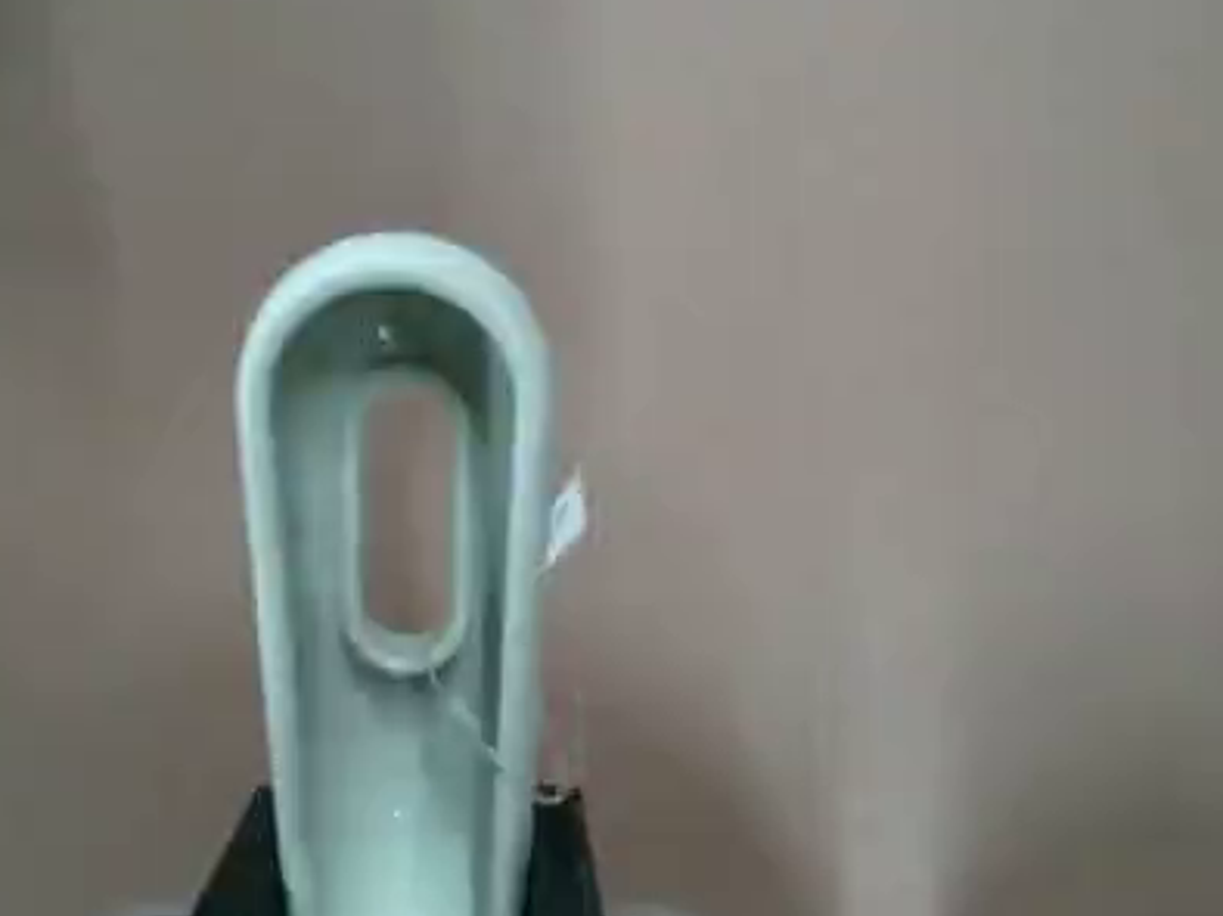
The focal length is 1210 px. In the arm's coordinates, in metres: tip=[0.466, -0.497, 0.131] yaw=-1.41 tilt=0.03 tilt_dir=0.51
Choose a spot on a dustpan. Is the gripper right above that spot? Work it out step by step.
Dustpan: pixel (395, 880)
Where the gripper would land: (422, 851)
Error right in the picture ≈ -0.002 m
Error up in the picture ≈ 0.002 m
Picture right, in the arm's axes = (cos(yaw), sin(yaw)) = (cos(-1.41), sin(-1.41)) = (0.160, -0.987)
Picture up, in the arm's axes = (-sin(yaw), cos(yaw)) = (0.987, 0.160)
Move = error right * picture right + error up * picture up = -0.002 * (0.160, -0.987) + 0.002 * (0.987, 0.160) = (0.002, 0.002) m
Target = tip + move = (0.466, -0.497) + (0.002, 0.002) = (0.468, -0.495) m
Distance to move = sqrt(0.002^2 + 0.002^2) = 0.003 m
Lined up (within 0.02 m)? 0.003 < 0.02, so yes
